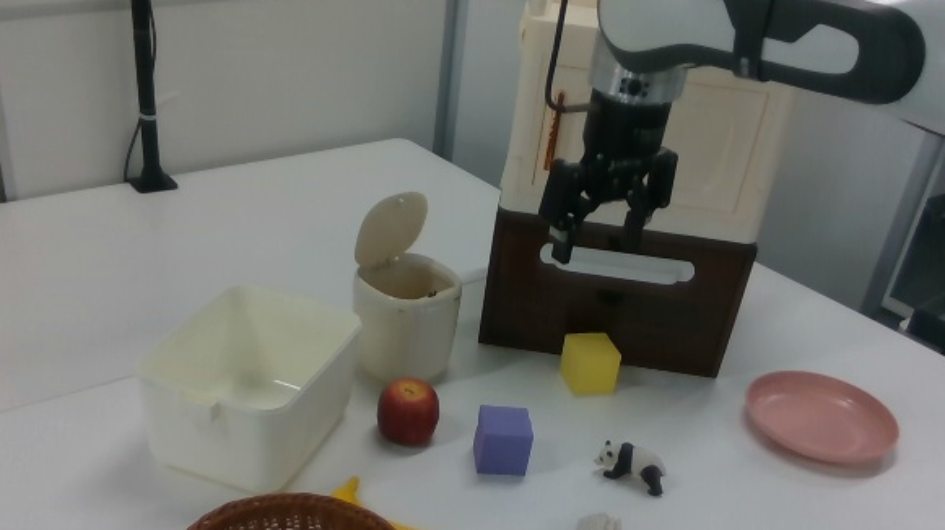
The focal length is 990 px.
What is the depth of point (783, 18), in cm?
66.1
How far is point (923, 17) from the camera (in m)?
0.615
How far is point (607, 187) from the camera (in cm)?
94.6
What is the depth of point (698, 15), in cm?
70.3
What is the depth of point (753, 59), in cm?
68.4
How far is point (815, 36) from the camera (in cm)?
64.8
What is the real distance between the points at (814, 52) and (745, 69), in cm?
5.1
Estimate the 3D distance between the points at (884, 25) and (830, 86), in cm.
4.9
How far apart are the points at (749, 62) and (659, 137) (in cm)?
23.3
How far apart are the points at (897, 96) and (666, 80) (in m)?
0.269
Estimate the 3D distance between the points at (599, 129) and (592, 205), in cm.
7.3
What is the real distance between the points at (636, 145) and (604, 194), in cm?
5.8
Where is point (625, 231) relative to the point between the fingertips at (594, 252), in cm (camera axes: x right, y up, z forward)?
3.5, 2.4, 1.7
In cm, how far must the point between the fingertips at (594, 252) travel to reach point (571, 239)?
5.4
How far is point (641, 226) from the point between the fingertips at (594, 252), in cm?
5.5
